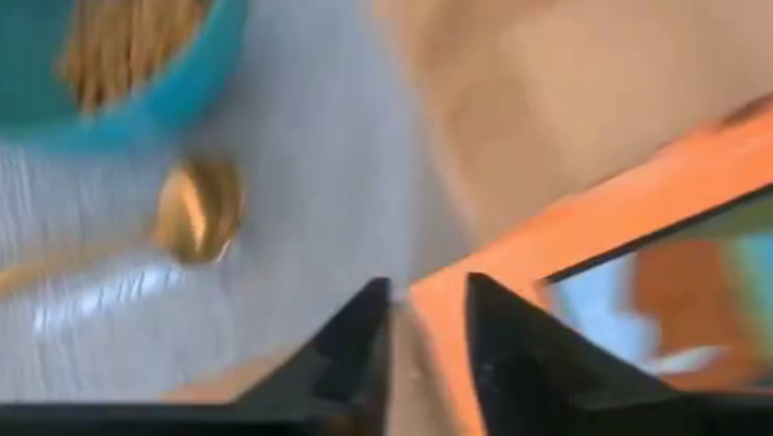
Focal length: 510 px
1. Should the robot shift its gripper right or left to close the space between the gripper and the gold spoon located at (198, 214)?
Left
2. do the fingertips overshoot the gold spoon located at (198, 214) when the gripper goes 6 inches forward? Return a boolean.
True
